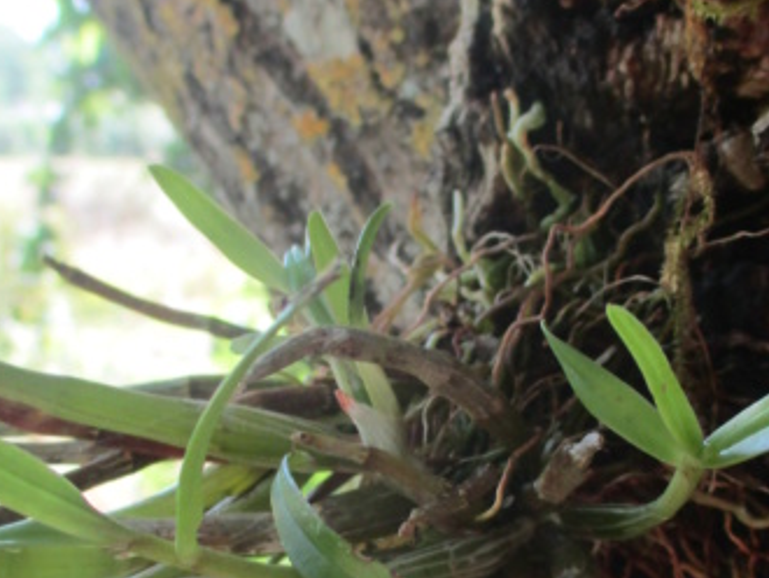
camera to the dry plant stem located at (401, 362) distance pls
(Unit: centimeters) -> About 24.4 centimeters.
